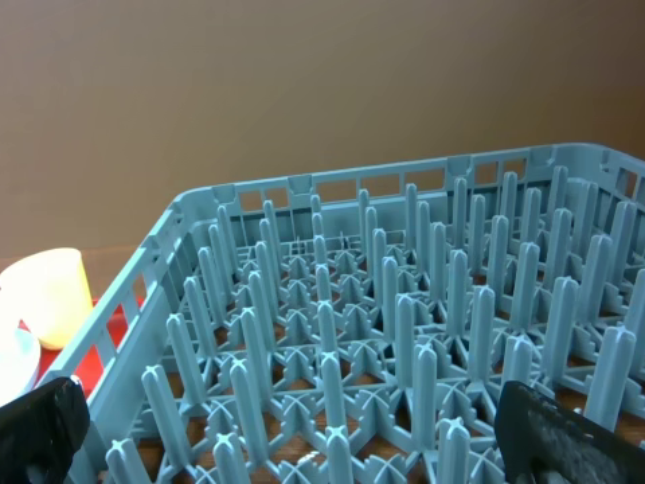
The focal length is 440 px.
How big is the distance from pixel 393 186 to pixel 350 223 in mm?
81

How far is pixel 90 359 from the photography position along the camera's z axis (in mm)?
336

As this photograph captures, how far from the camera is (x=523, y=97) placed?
583mm

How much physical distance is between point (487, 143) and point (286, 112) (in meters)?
0.273

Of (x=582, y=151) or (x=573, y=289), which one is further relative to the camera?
(x=582, y=151)

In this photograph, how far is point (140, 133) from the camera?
57.9 centimetres

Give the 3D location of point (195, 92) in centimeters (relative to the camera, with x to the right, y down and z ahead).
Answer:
(-16.8, -19.7, 56.1)

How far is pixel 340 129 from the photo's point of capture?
0.589 meters

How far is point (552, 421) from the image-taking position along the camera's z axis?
0.258ft

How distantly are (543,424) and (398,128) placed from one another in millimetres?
546

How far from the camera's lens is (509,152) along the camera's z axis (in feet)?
1.688

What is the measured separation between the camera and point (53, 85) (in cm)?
55.0

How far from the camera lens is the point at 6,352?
0.388 meters

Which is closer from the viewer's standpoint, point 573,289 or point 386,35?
point 573,289

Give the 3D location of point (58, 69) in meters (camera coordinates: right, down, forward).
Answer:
(-0.347, -0.227, 0.543)

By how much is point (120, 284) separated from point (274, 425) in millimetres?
158

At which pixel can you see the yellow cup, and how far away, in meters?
[50,291], 0.376 meters

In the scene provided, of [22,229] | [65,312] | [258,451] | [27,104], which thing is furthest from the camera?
[22,229]
